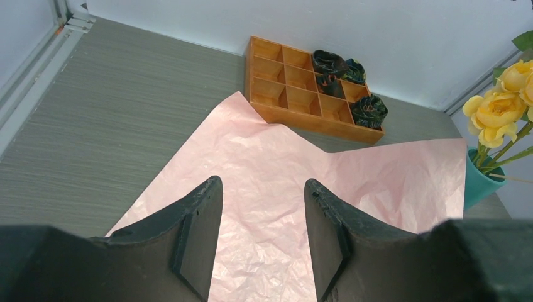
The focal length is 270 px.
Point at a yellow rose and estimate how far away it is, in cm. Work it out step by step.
Position in the image: (494, 110)
Opposite edges: (490, 92), (503, 135)
Size in the image = sqrt((503 - 490)**2 + (135 - 92)**2) = 45 px
True size ~ 5.1 cm
Distance from the camera = focal length * true size / size in the image = 270 * 5.1 / 45 = 30.6 cm
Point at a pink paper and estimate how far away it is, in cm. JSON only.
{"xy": [400, 179], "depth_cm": 46.7}
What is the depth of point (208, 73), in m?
0.643
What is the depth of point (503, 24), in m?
0.719
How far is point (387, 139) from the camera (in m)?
0.728
